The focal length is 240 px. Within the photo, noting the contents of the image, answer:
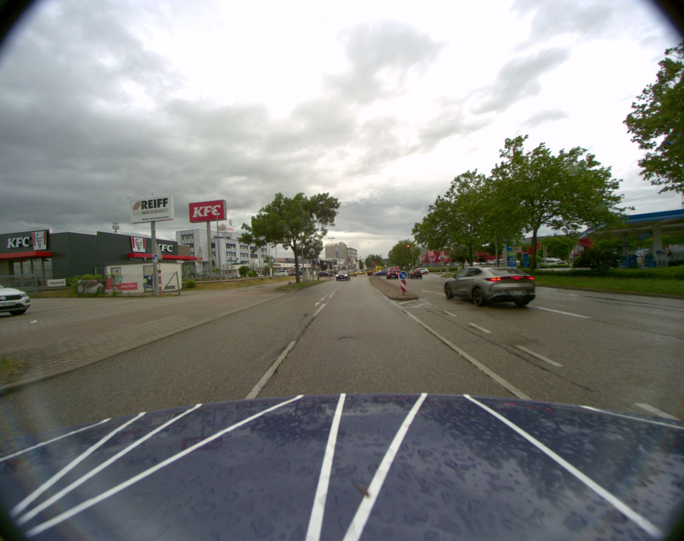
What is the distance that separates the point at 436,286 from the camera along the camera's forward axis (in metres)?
22.1

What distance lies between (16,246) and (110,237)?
25.0 ft

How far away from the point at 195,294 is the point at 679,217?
131 ft

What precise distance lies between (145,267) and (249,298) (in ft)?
38.5

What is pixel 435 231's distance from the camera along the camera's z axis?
1323 inches

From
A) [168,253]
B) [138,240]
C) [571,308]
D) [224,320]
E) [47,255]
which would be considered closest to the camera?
[224,320]

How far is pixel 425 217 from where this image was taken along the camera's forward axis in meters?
31.8

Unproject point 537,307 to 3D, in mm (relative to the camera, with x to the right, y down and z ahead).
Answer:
(6271, 1120, 7750)

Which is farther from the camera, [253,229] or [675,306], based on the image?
[253,229]

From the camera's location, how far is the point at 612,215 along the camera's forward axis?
17.0 metres

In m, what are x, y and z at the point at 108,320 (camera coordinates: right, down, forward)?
(-8.26, 1.66, 8.46)

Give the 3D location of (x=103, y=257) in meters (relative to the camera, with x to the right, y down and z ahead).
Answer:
(-25.68, -1.64, 25.66)

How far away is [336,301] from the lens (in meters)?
12.9

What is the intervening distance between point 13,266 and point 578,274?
54.7 m

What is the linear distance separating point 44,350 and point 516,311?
44.1 feet

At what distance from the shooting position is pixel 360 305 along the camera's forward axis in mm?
11238

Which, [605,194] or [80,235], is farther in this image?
[80,235]

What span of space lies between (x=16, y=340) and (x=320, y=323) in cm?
776

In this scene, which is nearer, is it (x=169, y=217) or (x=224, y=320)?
(x=224, y=320)

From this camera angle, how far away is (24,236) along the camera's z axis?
78.8 ft

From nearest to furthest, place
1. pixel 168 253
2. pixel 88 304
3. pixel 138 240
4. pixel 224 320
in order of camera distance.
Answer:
pixel 224 320
pixel 88 304
pixel 138 240
pixel 168 253

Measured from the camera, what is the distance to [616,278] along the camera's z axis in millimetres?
18252

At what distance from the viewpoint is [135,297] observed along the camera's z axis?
1607 centimetres
